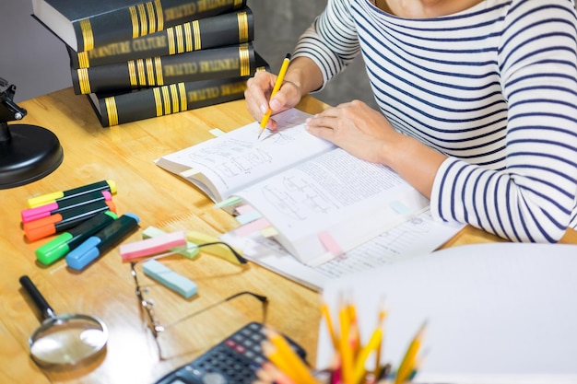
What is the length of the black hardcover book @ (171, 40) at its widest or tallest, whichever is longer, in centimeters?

Looks like 26.4 centimeters.

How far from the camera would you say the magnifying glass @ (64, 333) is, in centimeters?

The magnifying glass @ (64, 333) sits about 109.4 centimeters away.

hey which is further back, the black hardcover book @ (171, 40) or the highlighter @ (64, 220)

The black hardcover book, I'd say.

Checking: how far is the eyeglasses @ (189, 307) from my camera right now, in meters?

About 1.133 meters from the camera.

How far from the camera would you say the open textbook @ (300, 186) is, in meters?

It's 1.268 meters away.

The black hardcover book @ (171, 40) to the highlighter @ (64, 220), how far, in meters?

Looks like 0.363 meters.

